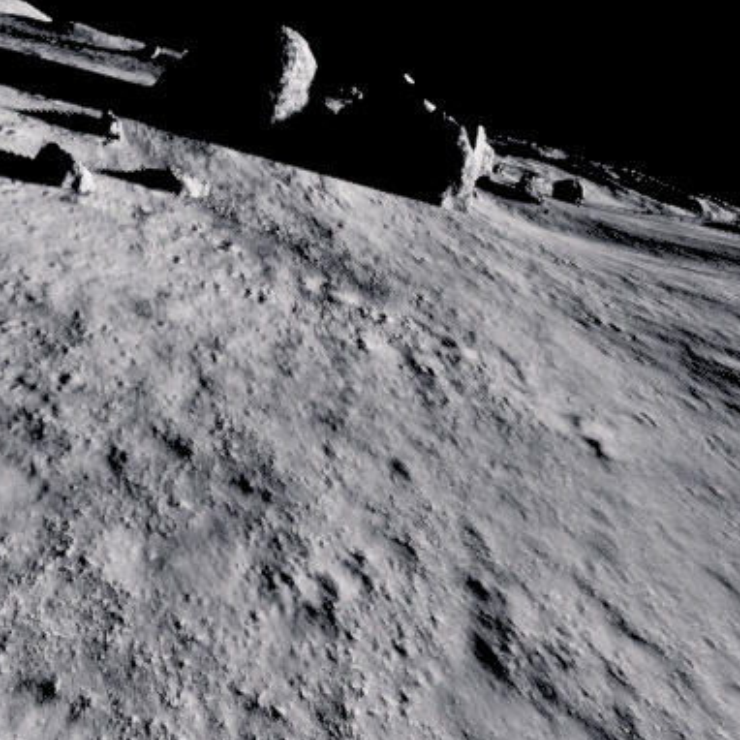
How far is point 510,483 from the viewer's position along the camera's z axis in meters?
13.3

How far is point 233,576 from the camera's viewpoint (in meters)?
9.18

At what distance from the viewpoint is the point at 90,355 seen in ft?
42.8

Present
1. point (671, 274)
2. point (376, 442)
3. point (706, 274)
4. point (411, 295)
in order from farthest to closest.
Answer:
point (706, 274) > point (671, 274) > point (411, 295) > point (376, 442)

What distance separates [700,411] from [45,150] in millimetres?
22457

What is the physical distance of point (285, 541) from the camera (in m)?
10.0

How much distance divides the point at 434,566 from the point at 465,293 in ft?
53.4

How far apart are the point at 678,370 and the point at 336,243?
48.4ft

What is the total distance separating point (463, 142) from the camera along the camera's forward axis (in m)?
39.3

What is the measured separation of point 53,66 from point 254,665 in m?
36.7

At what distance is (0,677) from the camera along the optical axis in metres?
7.26

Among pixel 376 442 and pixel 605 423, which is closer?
pixel 376 442

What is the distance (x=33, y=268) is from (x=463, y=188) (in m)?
31.2

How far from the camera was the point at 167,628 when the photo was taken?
8.22m

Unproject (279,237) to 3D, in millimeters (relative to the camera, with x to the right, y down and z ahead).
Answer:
(-3362, -5242, 24135)

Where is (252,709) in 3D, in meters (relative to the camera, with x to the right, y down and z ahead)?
(-1.20, 3.64, 7.59)

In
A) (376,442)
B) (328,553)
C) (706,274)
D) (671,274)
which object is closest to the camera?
(328,553)

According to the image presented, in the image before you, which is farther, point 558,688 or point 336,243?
point 336,243

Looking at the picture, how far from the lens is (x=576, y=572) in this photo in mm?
11139

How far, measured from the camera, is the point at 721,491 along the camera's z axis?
598 inches

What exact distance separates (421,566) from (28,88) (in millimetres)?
28355

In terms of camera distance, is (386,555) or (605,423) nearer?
(386,555)

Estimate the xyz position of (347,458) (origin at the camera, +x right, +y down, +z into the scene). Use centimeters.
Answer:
(-34, 163, 1253)
